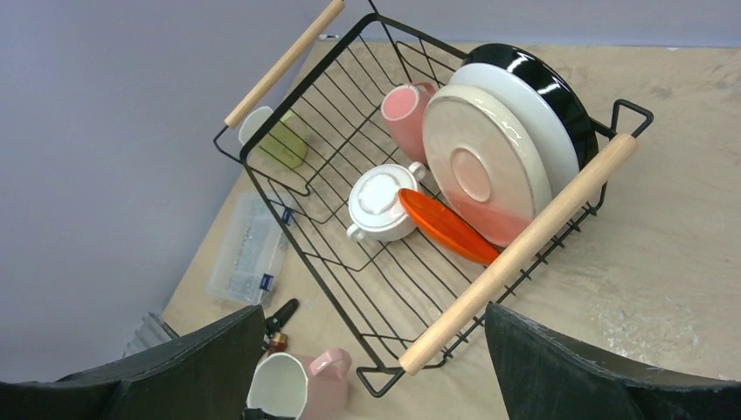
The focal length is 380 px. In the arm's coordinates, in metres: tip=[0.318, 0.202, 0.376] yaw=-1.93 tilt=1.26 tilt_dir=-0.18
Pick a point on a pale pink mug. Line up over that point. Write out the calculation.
Pale pink mug: at (287, 380)
Going straight down, the gripper lands at: (524, 376)
Error right in the picture ≈ -0.281 m
Error up in the picture ≈ 0.004 m
Picture right, in the arm's axes = (cos(yaw), sin(yaw)) = (cos(-1.93), sin(-1.93)) = (-0.352, -0.936)
Picture up, in the arm's axes = (-sin(yaw), cos(yaw)) = (0.936, -0.352)
Move = error right × picture right + error up × picture up = -0.281 × (-0.352, -0.936) + 0.004 × (0.936, -0.352) = (0.103, 0.262) m
Target = tip + move = (0.318, 0.202) + (0.103, 0.262) = (0.421, 0.464) m
Length of the move = √(0.103² + 0.262²) = 0.282 m
Lined up before the move (within 0.02 m)? 0.282 ≥ 0.02, so no
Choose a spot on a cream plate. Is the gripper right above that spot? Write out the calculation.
Cream plate: at (485, 162)
Going straight down, the gripper lands at: (524, 376)
Error right in the picture ≈ 0.017 m (measured in the arm's xy plane; from this camera angle, the point appears left of the landing spot)
Error up in the picture ≈ 0.205 m
Picture right, in the arm's axes = (cos(yaw), sin(yaw)) = (cos(-1.93), sin(-1.93)) = (-0.352, -0.936)
Picture up, in the arm's axes = (-sin(yaw), cos(yaw)) = (0.936, -0.352)
Move = error right × picture right + error up × picture up = 0.017 × (-0.352, -0.936) + 0.205 × (0.936, -0.352) = (0.186, -0.088) m
Target = tip + move = (0.318, 0.202) + (0.186, -0.088) = (0.504, 0.114) m
Length of the move = √(0.186² + (-0.088)²) = 0.206 m
Lined up (within 0.02 m)? 0.206 ≥ 0.02, so no
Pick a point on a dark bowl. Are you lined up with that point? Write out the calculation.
Dark bowl: at (502, 56)
Going straight down, the gripper lands at: (524, 376)
Error right in the picture ≈ 0.061 m (measured in the arm's xy plane; from this camera angle, the point appears left of the landing spot)
Error up in the picture ≈ 0.277 m
Picture right, in the arm's axes = (cos(yaw), sin(yaw)) = (cos(-1.93), sin(-1.93)) = (-0.352, -0.936)
Picture up, in the arm's axes = (-sin(yaw), cos(yaw)) = (0.936, -0.352)
Move = error right × picture right + error up × picture up = 0.061 × (-0.352, -0.936) + 0.277 × (0.936, -0.352) = (0.238, -0.155) m
Target = tip + move = (0.318, 0.202) + (0.238, -0.155) = (0.556, 0.047) m
Length of the move = √(0.238² + (-0.155)²) = 0.284 m
Lined up (within 0.02 m)? 0.284 ≥ 0.02, so no
